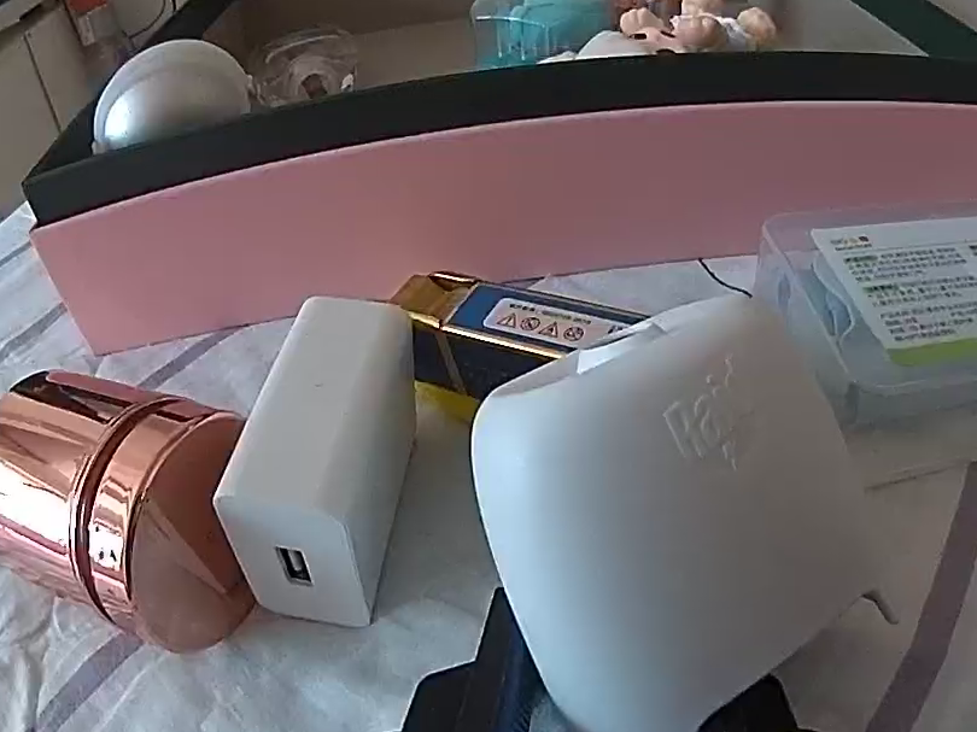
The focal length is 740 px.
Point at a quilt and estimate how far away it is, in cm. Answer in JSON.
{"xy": [127, 713], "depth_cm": 11.2}
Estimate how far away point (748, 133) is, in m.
0.173
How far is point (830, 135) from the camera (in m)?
0.175
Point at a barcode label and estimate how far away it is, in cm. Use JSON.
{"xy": [959, 315], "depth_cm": 13.6}
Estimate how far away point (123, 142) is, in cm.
16.3
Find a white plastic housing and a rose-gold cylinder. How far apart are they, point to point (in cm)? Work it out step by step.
White plastic housing: at (667, 519), depth ~ 8.2 cm
Rose-gold cylinder: at (113, 505), depth ~ 10.0 cm
Gap across the image ~ 8.4 cm
Depth gap = 10.0 - 8.2 = 1.8 cm
Total distance = sqrt(gap across the image**2 + depth gap**2) = sqrt(8.4**2 + 1.8**2) = 8.6 cm
